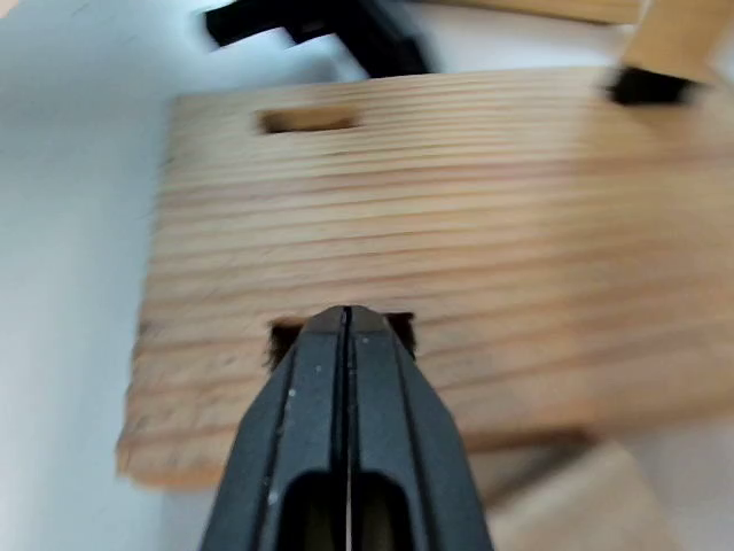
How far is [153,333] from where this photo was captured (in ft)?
0.328

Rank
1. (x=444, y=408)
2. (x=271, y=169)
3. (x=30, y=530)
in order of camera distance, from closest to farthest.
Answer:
(x=444, y=408), (x=30, y=530), (x=271, y=169)

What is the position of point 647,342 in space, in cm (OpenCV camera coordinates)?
(8.3, 1.3, 9.9)

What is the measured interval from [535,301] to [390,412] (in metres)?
0.067

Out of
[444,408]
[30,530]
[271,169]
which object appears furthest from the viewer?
[271,169]

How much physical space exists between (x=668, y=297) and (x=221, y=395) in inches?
5.24

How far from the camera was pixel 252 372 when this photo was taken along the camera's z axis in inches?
3.72

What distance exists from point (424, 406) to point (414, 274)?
0.176 feet

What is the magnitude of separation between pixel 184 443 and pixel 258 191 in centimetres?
8.2

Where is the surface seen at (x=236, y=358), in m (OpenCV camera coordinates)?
(-0.033, 0.017, 0.097)

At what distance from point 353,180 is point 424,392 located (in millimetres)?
85

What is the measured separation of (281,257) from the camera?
0.111 metres

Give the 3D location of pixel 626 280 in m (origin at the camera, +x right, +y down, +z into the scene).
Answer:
(0.084, -0.005, 0.108)

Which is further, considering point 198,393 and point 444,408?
point 198,393

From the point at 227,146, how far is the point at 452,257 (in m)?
0.093

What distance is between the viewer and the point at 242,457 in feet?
0.191

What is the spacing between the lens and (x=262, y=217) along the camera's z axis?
0.388 feet

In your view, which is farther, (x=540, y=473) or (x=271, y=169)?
(x=271, y=169)

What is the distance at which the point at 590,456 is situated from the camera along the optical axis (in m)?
0.098

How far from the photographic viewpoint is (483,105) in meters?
0.146

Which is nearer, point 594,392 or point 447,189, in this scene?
point 594,392

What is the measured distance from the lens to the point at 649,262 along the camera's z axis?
111 mm

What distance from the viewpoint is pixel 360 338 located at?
0.083 metres
